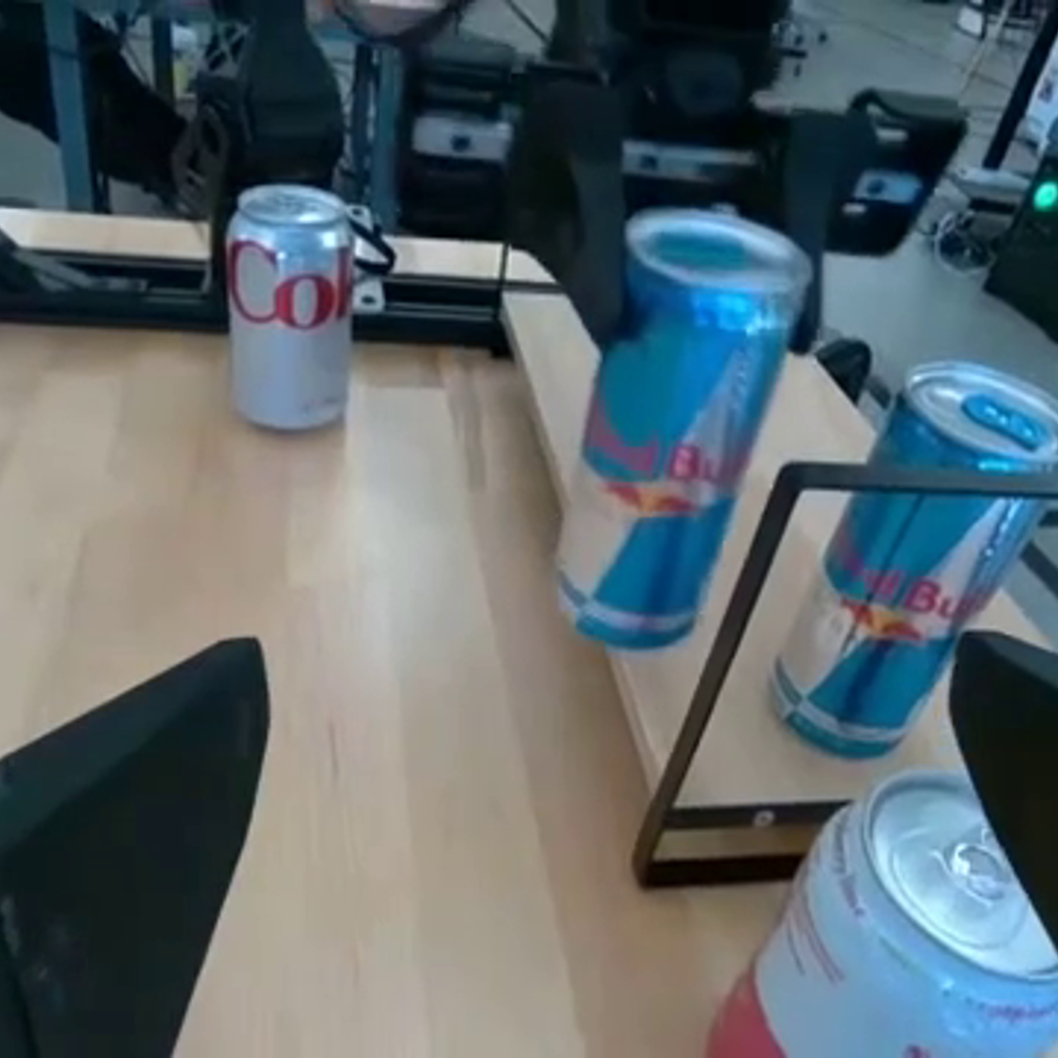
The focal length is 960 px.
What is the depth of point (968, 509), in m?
0.270
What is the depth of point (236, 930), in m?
0.308
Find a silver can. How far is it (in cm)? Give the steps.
Position in the image: (292, 236)
Opposite edges: (290, 186), (290, 427)
Size in the image = 427 - 186 = 241 px
Actual size ≈ 12.7 cm
Depth = focal length · actual size / size in the image = 960 · 12.7 / 241 = 50.6 cm
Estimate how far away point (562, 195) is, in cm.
28.4
